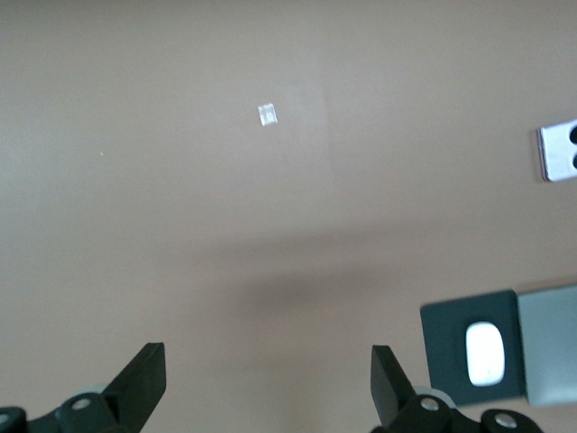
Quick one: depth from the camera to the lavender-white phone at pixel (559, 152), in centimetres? 54.1 centimetres.
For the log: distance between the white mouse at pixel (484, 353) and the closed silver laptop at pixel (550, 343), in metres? 0.110 metres.
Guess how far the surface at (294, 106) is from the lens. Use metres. 0.548 metres.
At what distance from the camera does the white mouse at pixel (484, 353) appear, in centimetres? 58.6 centimetres.
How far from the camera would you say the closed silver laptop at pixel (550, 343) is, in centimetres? 58.2 centimetres.
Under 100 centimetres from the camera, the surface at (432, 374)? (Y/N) Y.
